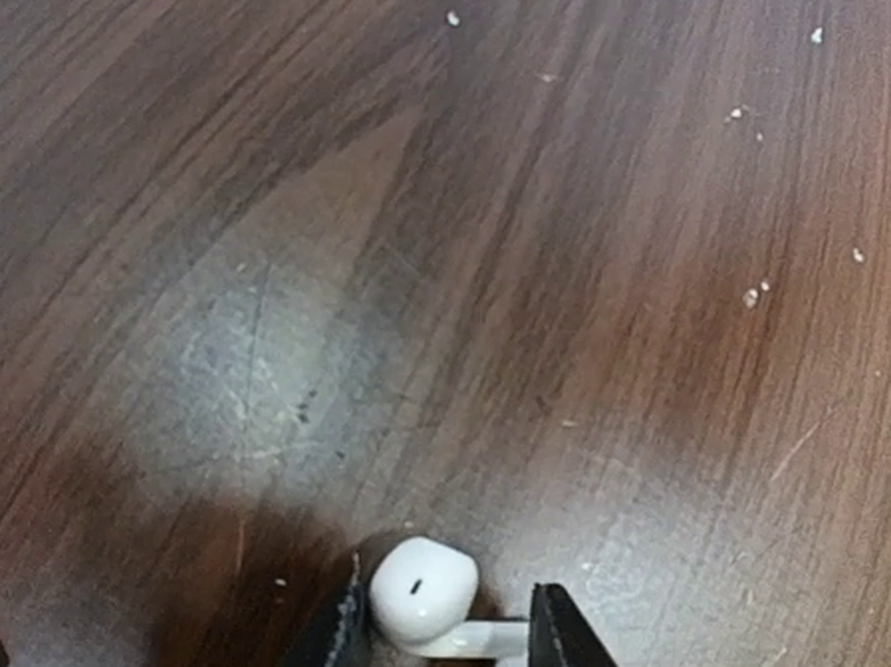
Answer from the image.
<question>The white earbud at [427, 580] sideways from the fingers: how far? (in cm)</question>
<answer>left: 0.3 cm</answer>
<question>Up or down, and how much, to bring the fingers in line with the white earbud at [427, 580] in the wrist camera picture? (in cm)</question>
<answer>up: 0.4 cm</answer>
